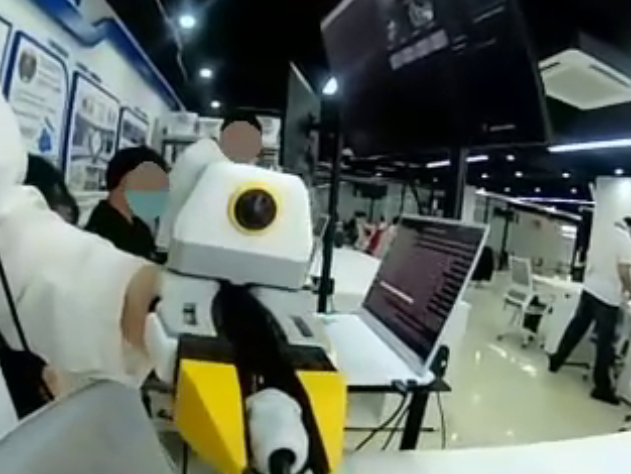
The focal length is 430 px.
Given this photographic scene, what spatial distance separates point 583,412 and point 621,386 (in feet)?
1.73

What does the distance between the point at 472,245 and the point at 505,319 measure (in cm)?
455.3

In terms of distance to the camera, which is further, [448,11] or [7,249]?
[448,11]

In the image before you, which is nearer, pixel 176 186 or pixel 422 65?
pixel 176 186

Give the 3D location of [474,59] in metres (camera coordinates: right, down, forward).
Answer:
(0.222, -0.255, 0.530)

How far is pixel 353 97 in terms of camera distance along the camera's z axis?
0.91 meters

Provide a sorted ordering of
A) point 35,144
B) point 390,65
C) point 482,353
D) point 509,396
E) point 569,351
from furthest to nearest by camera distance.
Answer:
point 482,353 > point 569,351 > point 509,396 > point 35,144 > point 390,65

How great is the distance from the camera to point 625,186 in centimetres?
488.8

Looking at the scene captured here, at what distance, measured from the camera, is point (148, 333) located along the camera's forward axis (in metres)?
0.18

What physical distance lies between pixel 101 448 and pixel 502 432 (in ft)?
8.48

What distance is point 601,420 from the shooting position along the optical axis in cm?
239.6

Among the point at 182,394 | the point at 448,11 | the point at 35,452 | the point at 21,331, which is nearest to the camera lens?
the point at 182,394

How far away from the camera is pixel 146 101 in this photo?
368.7 centimetres

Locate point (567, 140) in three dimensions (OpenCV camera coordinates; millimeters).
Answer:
(3254, -1372, 4724)

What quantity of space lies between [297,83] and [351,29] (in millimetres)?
621

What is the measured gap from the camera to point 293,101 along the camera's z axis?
1402mm

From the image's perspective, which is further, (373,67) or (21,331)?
(373,67)

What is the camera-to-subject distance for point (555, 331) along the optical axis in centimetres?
380.8

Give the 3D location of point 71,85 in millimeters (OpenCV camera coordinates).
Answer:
(-1531, -1043, 2296)

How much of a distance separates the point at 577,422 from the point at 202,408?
317.8cm

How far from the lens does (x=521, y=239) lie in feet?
17.62

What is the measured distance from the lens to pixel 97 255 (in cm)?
28.7

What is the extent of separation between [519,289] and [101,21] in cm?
475.4
